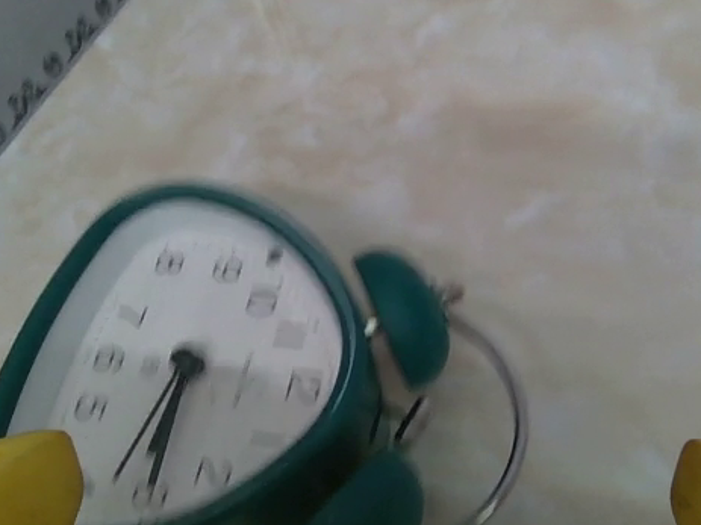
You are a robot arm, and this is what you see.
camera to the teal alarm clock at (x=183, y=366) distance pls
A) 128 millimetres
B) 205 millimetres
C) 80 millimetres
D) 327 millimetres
A) 128 millimetres
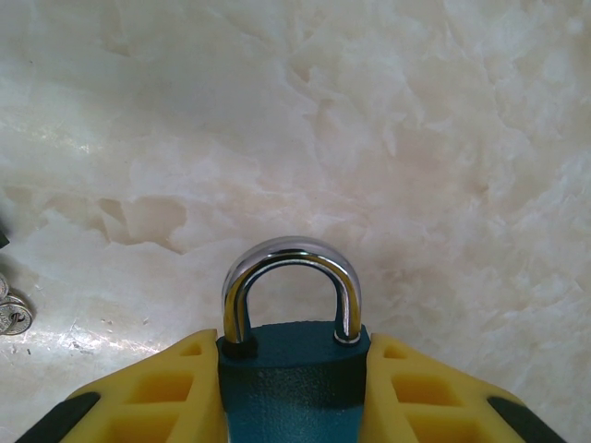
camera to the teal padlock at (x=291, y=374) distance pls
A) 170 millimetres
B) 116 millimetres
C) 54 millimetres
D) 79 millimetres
D) 79 millimetres
